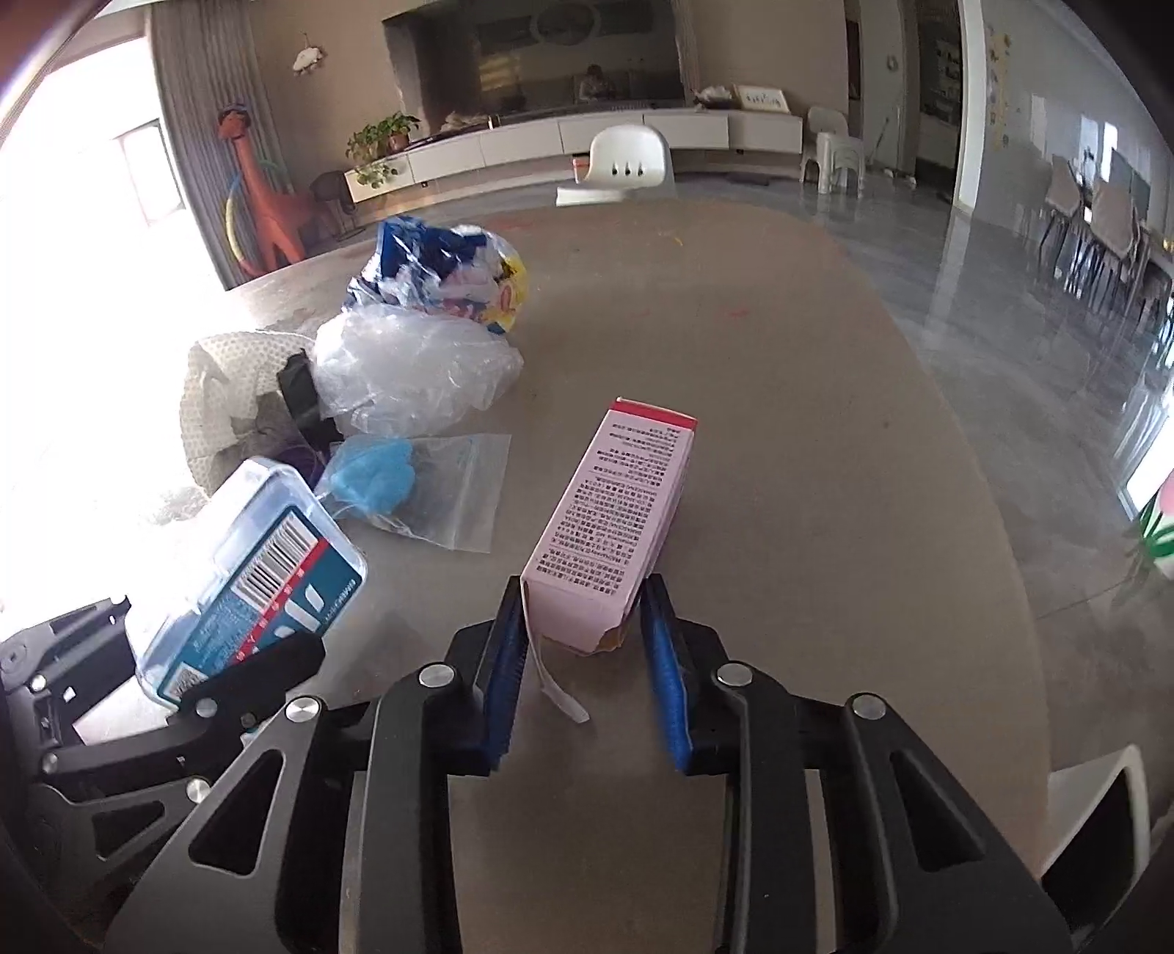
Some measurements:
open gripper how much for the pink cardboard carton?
It's about 3.1 centimetres across.
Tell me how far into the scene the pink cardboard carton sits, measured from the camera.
Its depth is about 11.8 centimetres.
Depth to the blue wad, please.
Maybe 16.8 centimetres.
